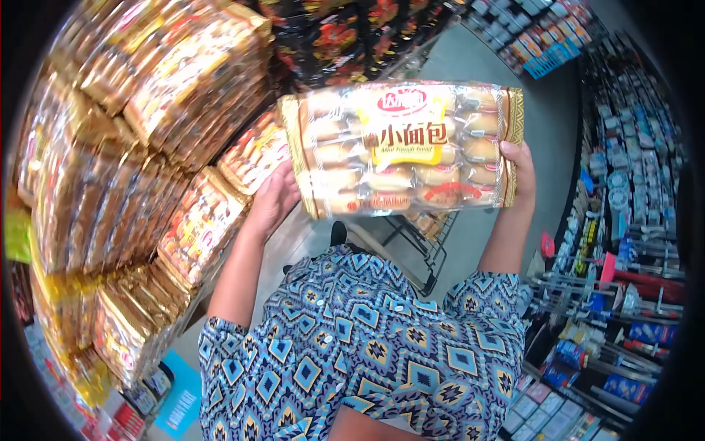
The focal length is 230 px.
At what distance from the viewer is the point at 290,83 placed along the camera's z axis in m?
0.619

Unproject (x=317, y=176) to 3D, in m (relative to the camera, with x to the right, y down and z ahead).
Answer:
(-0.045, -0.062, 0.314)

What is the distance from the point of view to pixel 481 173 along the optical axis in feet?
0.937

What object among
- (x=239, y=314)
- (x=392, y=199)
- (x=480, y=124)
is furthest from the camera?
(x=239, y=314)

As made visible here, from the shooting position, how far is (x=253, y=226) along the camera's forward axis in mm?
336

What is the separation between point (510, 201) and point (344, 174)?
0.260 metres

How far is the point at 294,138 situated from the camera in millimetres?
289

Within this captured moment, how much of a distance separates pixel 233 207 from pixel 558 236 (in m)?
3.217

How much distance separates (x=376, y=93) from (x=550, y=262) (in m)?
2.995

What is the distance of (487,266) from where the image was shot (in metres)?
0.373

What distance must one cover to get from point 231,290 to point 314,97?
1.112 feet

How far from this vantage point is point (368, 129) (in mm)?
266

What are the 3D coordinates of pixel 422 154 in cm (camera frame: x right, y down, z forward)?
(9.3, -8.4, 27.0)

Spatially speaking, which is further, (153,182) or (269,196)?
(153,182)

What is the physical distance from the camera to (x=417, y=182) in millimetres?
305

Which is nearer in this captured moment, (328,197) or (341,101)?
(341,101)

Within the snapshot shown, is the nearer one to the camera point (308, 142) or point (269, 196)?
point (308, 142)

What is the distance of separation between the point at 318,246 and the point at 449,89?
129.3 cm

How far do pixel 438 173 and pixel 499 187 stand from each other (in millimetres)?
100

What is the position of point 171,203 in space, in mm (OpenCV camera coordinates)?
(-538, -52, 526)

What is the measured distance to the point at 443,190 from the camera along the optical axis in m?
0.294

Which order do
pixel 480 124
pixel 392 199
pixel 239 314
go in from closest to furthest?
pixel 480 124 < pixel 392 199 < pixel 239 314

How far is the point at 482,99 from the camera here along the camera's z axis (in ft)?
0.741
